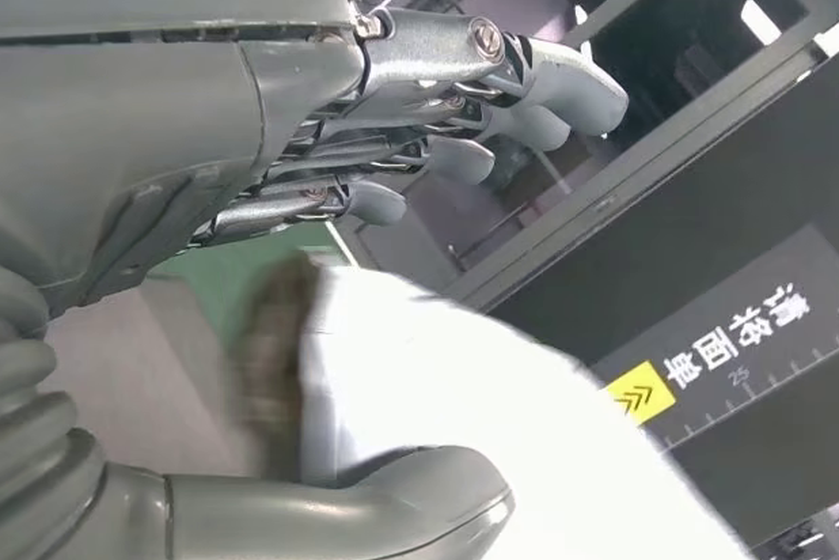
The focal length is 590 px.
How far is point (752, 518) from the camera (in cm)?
25.2
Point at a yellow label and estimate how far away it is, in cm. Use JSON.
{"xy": [638, 390], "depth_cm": 26.7}
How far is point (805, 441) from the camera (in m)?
0.245
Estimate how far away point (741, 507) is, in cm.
25.4
